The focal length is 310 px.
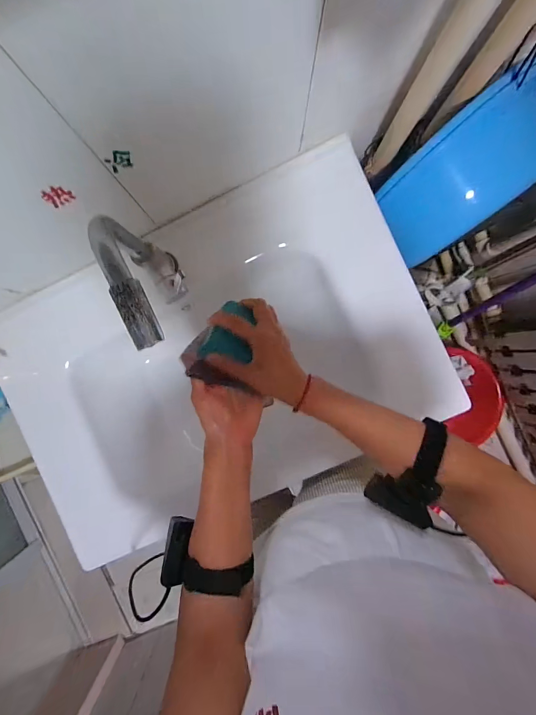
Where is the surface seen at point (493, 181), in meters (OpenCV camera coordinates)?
(0.373, -0.292, 0.551)

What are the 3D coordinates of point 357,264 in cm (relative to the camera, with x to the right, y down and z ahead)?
(15.2, -16.0, 54.7)

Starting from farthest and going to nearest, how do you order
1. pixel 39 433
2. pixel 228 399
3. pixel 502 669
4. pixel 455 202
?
pixel 455 202 > pixel 39 433 > pixel 228 399 > pixel 502 669

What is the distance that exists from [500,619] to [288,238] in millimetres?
552

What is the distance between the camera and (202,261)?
0.583 m

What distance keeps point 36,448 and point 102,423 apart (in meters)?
0.109

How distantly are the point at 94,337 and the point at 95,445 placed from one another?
0.195 m

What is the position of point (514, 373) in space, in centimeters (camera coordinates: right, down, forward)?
(77.8, 5.3, 104.0)

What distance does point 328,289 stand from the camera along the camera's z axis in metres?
0.584

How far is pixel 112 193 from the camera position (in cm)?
46.9

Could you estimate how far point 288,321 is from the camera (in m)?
0.620

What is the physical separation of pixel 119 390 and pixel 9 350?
188 mm

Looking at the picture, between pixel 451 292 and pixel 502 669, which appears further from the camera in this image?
pixel 451 292

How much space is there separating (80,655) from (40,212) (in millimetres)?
1758

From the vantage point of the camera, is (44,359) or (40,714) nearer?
(44,359)

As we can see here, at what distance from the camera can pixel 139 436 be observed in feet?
1.857

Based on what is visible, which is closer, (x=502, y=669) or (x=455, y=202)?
(x=502, y=669)

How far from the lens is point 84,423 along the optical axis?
522 mm

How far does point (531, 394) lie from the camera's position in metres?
1.002

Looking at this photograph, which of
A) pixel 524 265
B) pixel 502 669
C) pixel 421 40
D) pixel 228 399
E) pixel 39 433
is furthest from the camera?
pixel 524 265

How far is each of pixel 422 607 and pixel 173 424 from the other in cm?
47.7

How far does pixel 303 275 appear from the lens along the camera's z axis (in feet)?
1.947

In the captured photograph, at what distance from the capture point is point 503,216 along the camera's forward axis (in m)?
0.918
